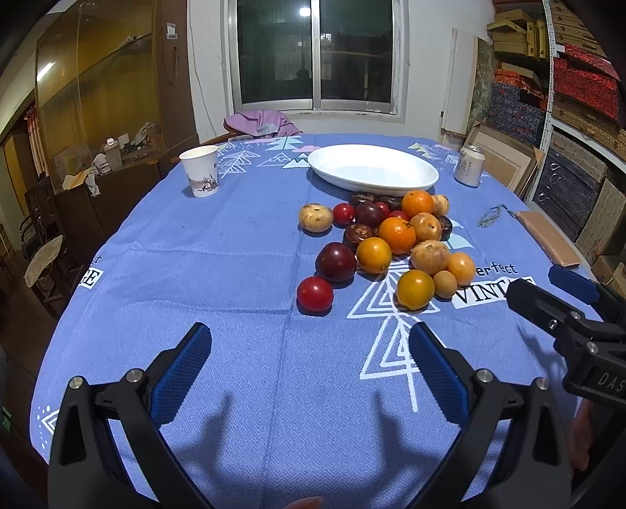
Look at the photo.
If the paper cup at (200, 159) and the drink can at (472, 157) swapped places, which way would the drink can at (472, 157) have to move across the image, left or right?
Left.
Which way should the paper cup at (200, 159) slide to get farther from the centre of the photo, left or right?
Left.
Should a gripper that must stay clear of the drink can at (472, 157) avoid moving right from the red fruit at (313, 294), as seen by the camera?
Yes.
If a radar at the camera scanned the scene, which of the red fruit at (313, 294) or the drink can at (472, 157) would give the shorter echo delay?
The red fruit.
